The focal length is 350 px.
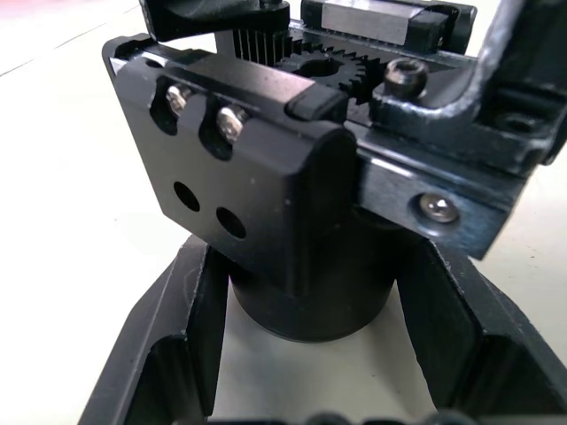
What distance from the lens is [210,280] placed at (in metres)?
0.069

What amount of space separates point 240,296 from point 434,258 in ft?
0.149

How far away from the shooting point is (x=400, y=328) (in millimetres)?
91

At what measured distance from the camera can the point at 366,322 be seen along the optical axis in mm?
87

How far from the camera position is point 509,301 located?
6.1cm

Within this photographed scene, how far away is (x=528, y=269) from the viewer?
0.101m

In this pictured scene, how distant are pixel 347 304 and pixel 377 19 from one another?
0.184 ft

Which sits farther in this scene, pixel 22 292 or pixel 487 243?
pixel 22 292

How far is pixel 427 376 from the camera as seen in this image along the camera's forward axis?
7.1 cm

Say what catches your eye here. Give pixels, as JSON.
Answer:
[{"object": "black block", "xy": [248, 204]}]

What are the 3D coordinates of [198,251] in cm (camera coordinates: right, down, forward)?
(-1.8, 0.9, 7.3)

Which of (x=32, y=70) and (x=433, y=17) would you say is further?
(x=32, y=70)

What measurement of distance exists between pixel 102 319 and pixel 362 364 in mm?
70

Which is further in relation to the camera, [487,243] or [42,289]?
[42,289]

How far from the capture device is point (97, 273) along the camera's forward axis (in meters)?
0.104

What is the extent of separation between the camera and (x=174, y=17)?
6.1 centimetres

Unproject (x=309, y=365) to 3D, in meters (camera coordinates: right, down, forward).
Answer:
(0.007, 0.038, 0.086)

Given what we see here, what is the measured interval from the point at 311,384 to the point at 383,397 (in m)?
0.017
